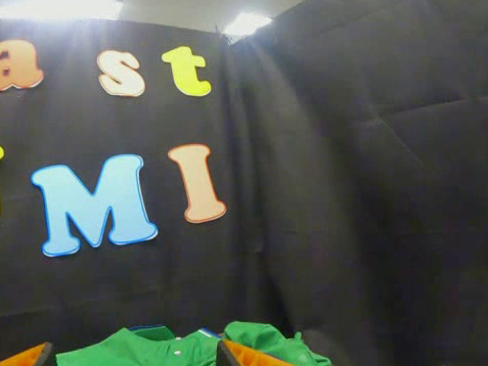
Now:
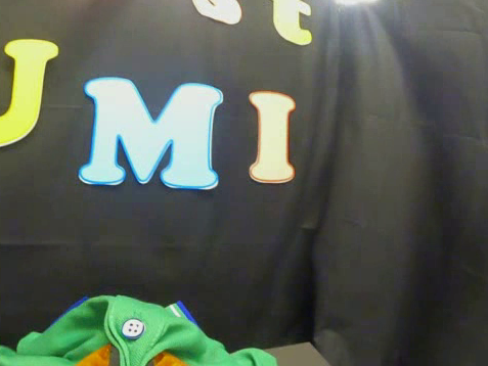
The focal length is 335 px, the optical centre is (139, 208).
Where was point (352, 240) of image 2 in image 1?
[298, 248]
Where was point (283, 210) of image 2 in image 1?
[227, 239]
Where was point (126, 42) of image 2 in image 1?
[55, 133]
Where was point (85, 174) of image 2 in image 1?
[47, 249]
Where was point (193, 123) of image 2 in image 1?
[125, 188]
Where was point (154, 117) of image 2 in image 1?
[92, 191]
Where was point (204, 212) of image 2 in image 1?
[154, 258]
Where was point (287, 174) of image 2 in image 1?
[220, 209]
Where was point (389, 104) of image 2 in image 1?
[289, 122]
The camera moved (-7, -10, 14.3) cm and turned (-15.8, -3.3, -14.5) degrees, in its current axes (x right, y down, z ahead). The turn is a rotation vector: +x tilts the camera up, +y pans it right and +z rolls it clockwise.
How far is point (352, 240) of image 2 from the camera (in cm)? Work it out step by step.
In image 1: (298, 248)
Lens distortion: too large to triangulate
Depth ≈ 82.5 cm
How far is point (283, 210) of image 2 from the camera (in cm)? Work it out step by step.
In image 1: (227, 239)
Lens distortion: too large to triangulate
Depth ≈ 93.3 cm
